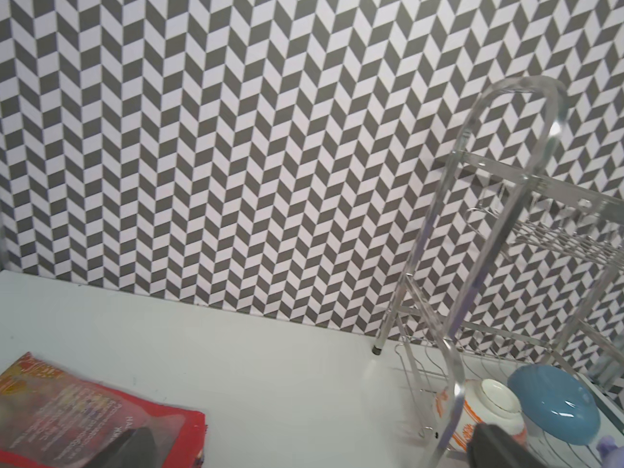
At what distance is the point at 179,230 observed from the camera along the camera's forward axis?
0.522 metres

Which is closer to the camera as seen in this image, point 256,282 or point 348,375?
point 348,375

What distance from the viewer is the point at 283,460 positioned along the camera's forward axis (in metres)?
0.357

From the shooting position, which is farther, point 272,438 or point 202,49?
point 202,49

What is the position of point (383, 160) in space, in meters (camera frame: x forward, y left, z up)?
(0.522, -0.110, 0.105)

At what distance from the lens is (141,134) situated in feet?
1.515

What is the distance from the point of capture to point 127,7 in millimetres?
397

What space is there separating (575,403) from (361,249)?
35.2 centimetres

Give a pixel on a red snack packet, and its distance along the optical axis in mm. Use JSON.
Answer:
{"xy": [22, 424], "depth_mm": 275}

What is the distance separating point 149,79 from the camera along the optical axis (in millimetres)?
436

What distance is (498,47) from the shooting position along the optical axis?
1.548ft

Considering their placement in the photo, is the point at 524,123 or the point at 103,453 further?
the point at 524,123

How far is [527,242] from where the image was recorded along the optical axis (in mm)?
604

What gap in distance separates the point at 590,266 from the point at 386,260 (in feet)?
1.265

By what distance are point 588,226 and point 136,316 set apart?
77.7cm

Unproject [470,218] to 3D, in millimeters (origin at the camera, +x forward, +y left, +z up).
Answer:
(580, -268, 24)

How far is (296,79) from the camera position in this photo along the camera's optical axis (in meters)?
0.458

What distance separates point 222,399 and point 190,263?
0.227 metres
